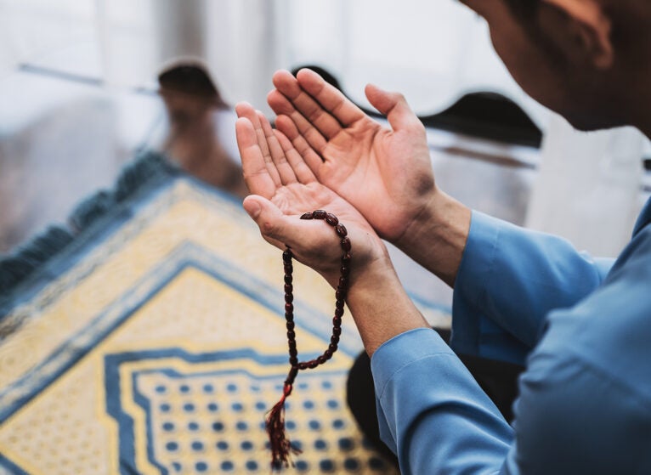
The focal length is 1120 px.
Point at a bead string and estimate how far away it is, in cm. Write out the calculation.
Position in the image: (297, 365)
Edges: (274, 467), (335, 217)
Size in the image = √((335 − 274)² + (467 − 217)²) = 257 px
Physical size ≈ 25.0 cm
Depth = focal length × physical size ÷ size in the image = 1120 × 25.0 ÷ 257 = 108.9 cm
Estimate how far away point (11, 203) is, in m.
1.568
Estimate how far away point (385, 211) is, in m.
1.087
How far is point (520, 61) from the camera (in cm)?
84.3
